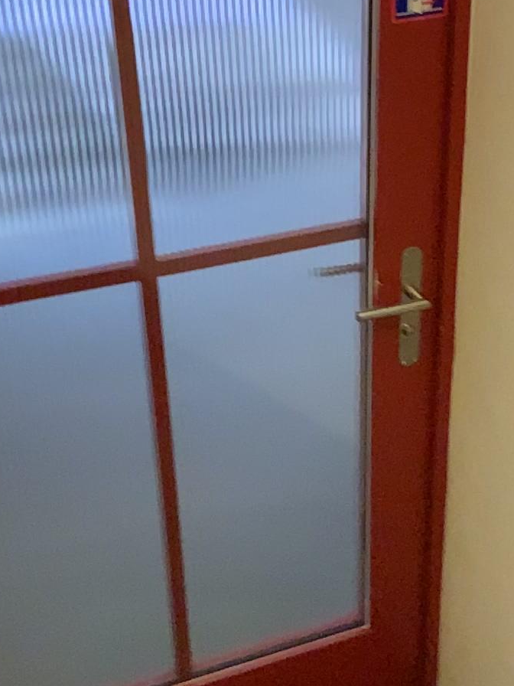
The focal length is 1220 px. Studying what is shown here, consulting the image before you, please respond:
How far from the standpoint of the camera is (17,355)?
12.6 feet

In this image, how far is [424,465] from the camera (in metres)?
2.25

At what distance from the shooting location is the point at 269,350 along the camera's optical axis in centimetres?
343

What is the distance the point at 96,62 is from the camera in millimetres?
3586

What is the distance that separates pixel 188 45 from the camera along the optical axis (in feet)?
10.3

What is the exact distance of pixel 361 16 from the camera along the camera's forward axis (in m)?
2.24

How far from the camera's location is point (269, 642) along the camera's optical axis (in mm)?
2449

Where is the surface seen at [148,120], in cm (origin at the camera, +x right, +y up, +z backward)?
(-29, 61, -335)

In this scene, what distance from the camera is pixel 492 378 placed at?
1.97 metres

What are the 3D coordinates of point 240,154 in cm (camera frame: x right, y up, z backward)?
(-4, 51, -327)

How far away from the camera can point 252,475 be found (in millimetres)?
3282

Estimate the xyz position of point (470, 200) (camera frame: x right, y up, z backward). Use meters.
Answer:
(0.33, 0.22, -1.87)
